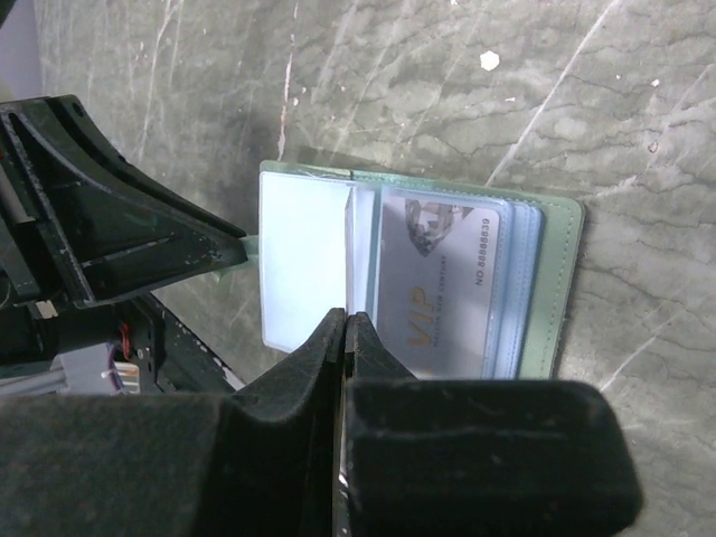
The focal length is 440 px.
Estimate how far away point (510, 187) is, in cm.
16.1
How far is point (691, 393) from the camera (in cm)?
13.2
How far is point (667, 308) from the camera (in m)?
0.13
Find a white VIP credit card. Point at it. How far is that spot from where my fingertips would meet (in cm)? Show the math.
Where the fingertips would meet: at (357, 315), depth ≈ 14.9 cm
White VIP credit card: at (439, 246), depth ≈ 16.1 cm
Ahead = object depth − fingertip depth = 16.1 − 14.9 = 1.2 cm
Right of the fingertips ≈ 3.0 cm
Down from the fingertips ≈ -2.4 cm
Distance = √(ahead² + right² + down²) = √(1.2² + 3.0² + (-2.4)²) = 4.0 cm
